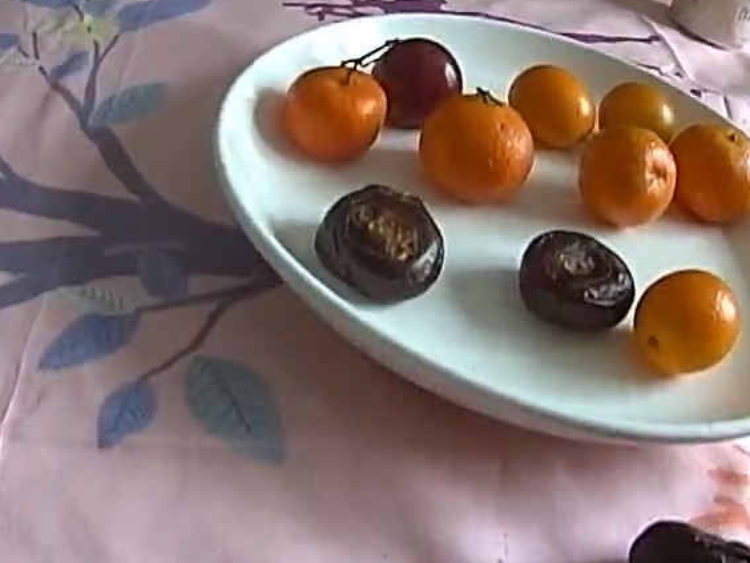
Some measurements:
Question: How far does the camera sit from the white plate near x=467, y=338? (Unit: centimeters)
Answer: Somewhere near 26.4 cm.

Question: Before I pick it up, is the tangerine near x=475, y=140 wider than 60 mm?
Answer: No.

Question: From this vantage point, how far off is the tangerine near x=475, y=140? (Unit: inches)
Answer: The tangerine near x=475, y=140 sits about 11.5 in away.

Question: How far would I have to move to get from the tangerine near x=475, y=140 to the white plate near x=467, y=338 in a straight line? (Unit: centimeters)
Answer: 8.1 cm

